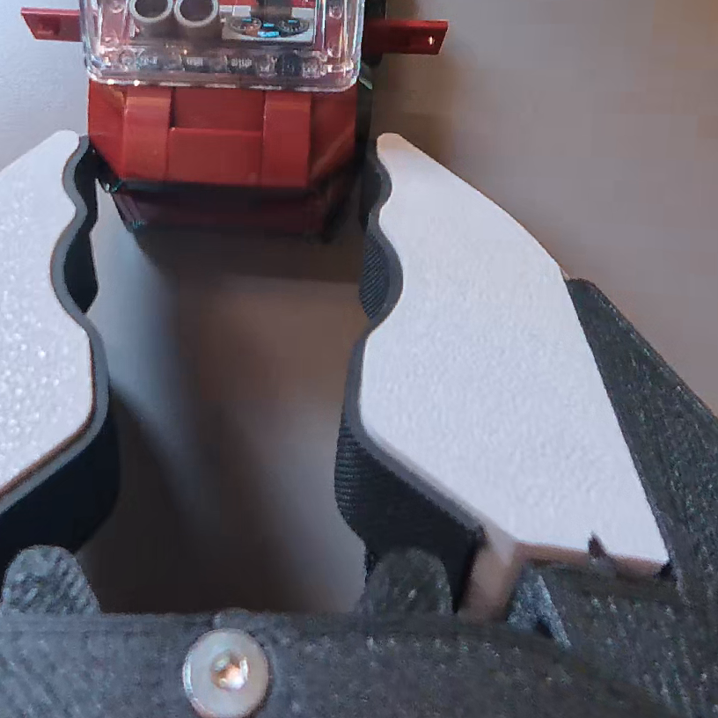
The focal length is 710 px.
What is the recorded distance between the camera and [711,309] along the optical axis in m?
0.158

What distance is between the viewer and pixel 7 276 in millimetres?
85

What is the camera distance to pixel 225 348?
14.7 centimetres

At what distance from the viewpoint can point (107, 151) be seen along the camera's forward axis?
0.116 meters

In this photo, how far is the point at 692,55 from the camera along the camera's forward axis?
0.166 m

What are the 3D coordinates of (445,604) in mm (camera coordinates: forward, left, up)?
(66, -6, -19)

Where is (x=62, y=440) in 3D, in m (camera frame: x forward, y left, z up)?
(0.070, 0.030, -0.008)

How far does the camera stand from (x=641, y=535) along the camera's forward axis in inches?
2.91

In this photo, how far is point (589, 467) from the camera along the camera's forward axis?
0.078 metres

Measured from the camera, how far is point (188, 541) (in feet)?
0.464

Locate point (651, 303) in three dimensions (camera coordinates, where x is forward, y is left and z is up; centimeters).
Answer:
(15.7, -5.7, 1.4)

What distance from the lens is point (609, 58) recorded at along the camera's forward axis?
0.164 metres
